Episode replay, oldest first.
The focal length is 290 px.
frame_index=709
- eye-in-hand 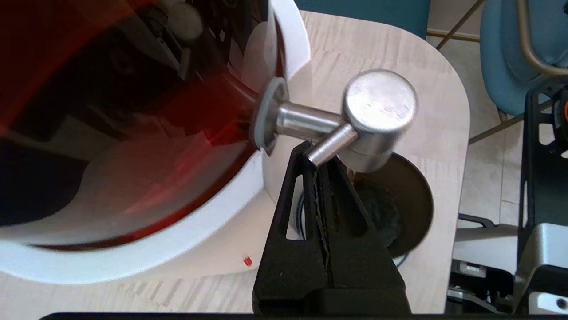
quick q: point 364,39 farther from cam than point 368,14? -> Nope.
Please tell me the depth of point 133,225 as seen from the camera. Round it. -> The camera is 0.12m from point 133,225.
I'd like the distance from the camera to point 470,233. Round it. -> Point 470,233 sits about 0.79m away.
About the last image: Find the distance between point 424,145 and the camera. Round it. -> 0.36m, roughly.
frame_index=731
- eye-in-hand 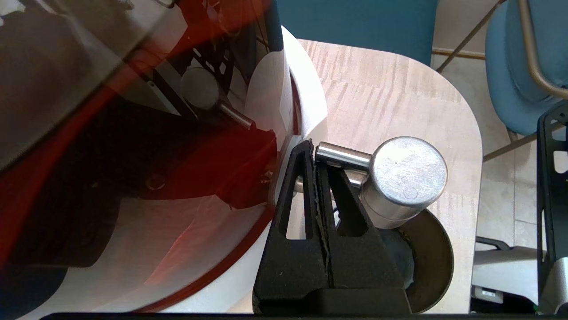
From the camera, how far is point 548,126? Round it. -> Estimated at 0.42m.
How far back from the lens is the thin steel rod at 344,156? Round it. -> It's roughly 0.10m from the lens.
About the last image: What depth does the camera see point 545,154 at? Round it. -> Around 0.41m.
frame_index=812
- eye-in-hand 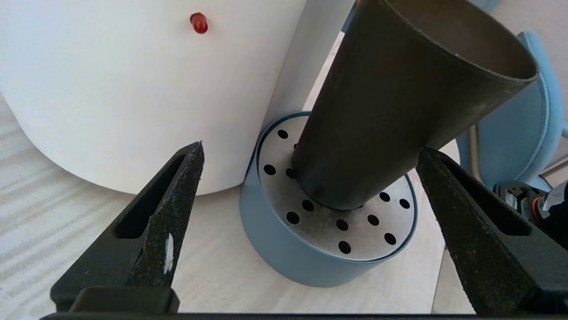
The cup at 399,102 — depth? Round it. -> Looks like 0.11m.
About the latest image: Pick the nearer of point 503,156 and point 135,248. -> Point 135,248, it seems.
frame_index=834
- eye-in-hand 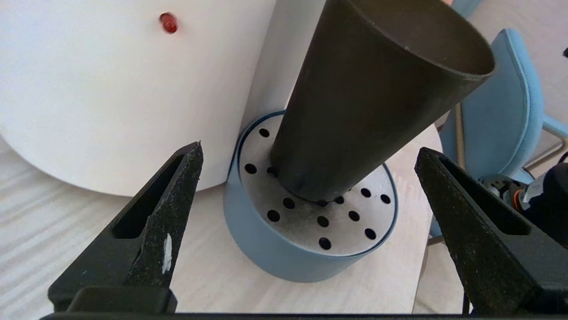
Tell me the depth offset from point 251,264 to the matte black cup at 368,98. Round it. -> Around -0.09m, I think.
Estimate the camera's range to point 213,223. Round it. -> Looks like 0.21m.
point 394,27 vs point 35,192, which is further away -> That's point 35,192.
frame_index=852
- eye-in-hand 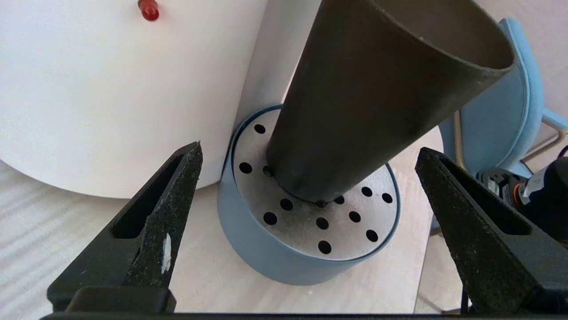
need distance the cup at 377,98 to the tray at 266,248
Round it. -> I get 0.10m.
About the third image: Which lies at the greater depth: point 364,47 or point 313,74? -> That's point 313,74.
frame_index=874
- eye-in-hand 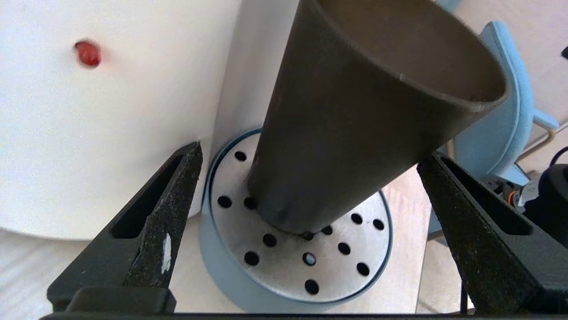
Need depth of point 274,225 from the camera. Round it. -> It's 0.16m away.
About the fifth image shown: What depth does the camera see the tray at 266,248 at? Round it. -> It's about 0.16m away.
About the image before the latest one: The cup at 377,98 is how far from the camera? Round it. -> The depth is 0.10m.
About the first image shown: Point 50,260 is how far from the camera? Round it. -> It's about 0.12m away.
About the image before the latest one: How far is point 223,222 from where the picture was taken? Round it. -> Its depth is about 0.19m.
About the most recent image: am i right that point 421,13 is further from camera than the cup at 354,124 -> Yep.
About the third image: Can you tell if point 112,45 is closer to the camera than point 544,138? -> Yep.
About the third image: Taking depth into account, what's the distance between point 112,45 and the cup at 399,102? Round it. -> The distance is about 0.11m.
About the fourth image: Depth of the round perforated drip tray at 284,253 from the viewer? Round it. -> That's 0.17m.
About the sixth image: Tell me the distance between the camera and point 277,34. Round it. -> Roughly 0.14m.
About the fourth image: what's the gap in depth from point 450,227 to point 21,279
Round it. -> Point 21,279 sits 0.07m further back.
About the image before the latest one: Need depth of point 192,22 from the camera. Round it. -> It's roughly 0.10m from the lens.
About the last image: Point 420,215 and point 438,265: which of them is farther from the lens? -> Farther: point 438,265
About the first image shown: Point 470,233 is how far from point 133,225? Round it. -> I get 0.90m.
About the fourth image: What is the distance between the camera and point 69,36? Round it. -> 0.10m, roughly.
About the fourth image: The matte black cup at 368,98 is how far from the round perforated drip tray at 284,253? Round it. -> ~0.10m
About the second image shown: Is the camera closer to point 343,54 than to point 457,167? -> Nope.
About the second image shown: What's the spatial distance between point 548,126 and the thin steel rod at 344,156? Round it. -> Looks like 0.48m.
